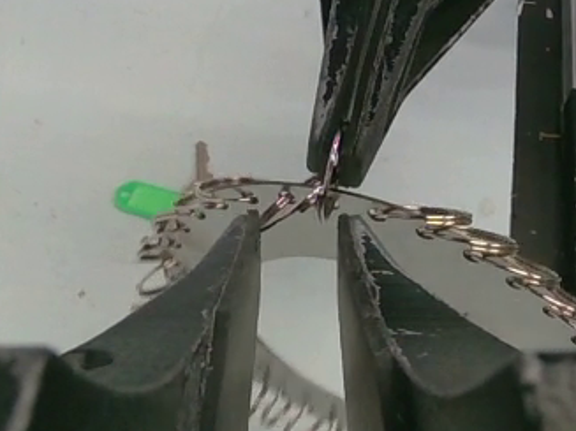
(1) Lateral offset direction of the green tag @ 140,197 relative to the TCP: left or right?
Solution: left
